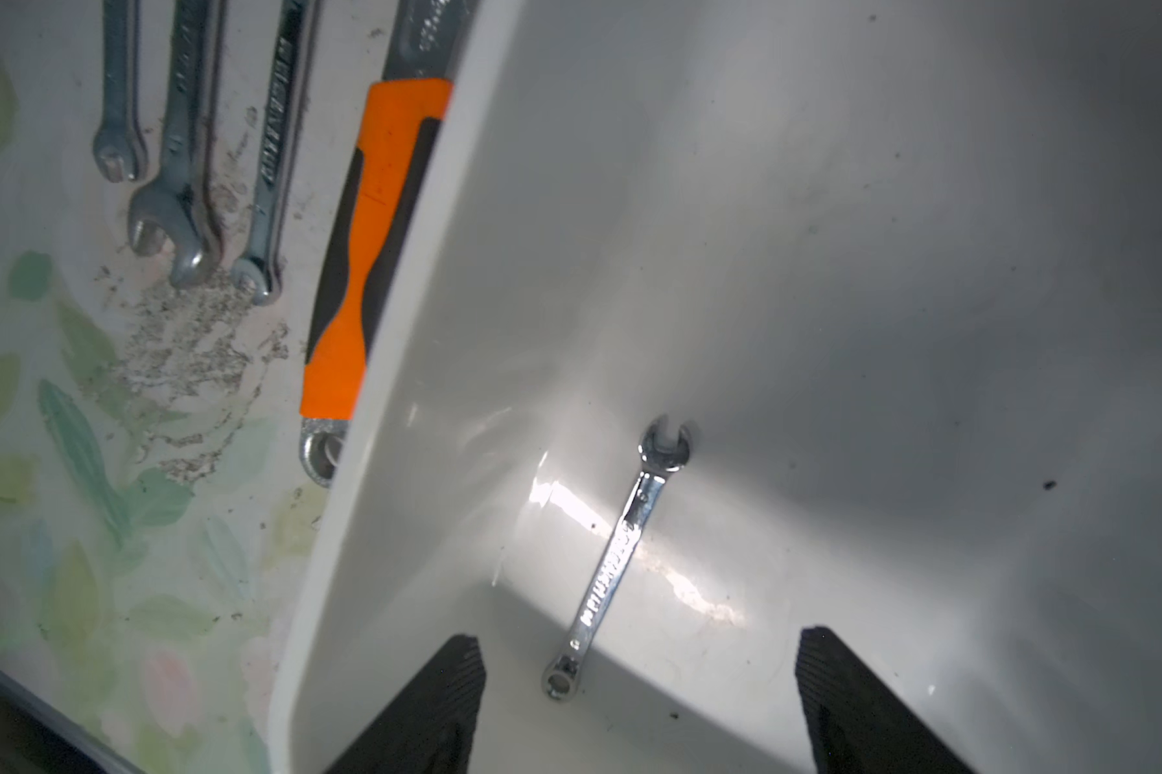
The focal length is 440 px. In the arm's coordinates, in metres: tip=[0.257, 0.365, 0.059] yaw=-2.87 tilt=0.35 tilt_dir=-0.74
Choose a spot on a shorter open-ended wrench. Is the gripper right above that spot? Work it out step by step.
Shorter open-ended wrench: at (663, 459)
Where the gripper would land: (651, 546)
Error right in the image ≈ 0.003 m
Error up in the image ≈ 0.027 m
Image right, in the arm's axes = (cos(yaw), sin(yaw)) = (cos(-2.87), sin(-2.87)) = (-0.963, -0.268)
Image up, in the arm's axes = (-sin(yaw), cos(yaw)) = (0.268, -0.963)
Move = error right × image right + error up × image up = 0.003 × (-0.963, -0.268) + 0.027 × (0.268, -0.963) = (0.004, -0.027) m
New position = tip + move = (0.257, 0.365) + (0.004, -0.027) = (0.261, 0.338) m
Distance to move = √(0.004² + (-0.027)²) = 0.027 m
Lined up (within 0.02 m)? 0.027 ≥ 0.02, so no
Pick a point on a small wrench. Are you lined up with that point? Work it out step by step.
Small wrench: at (118, 149)
Where the gripper would land: (651, 546)
Error right in the image ≈ -0.183 m
Error up in the image ≈ 0.117 m
Image right, in the arm's axes = (cos(yaw), sin(yaw)) = (cos(-2.87), sin(-2.87)) = (-0.963, -0.268)
Image up, in the arm's axes = (-sin(yaw), cos(yaw)) = (0.268, -0.963)
Move = error right × image right + error up × image up = -0.183 × (-0.963, -0.268) + 0.117 × (0.268, -0.963) = (0.208, -0.064) m
New position = tip + move = (0.257, 0.365) + (0.208, -0.064) = (0.465, 0.301) m
Distance to move = √(0.208² + (-0.064)²) = 0.218 m
Lined up (within 0.02 m)? 0.218 ≥ 0.02, so no
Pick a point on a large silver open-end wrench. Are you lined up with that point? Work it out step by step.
Large silver open-end wrench: at (170, 214)
Where the gripper would land: (651, 546)
Error right in the image ≈ -0.163 m
Error up in the image ≈ 0.096 m
Image right, in the arm's axes = (cos(yaw), sin(yaw)) = (cos(-2.87), sin(-2.87)) = (-0.963, -0.268)
Image up, in the arm's axes = (-sin(yaw), cos(yaw)) = (0.268, -0.963)
Move = error right × image right + error up × image up = -0.163 × (-0.963, -0.268) + 0.096 × (0.268, -0.963) = (0.183, -0.049) m
New position = tip + move = (0.257, 0.365) + (0.183, -0.049) = (0.440, 0.316) m
Distance to move = √(0.183² + (-0.049)²) = 0.189 m
Lined up (within 0.02 m)? 0.189 ≥ 0.02, so no
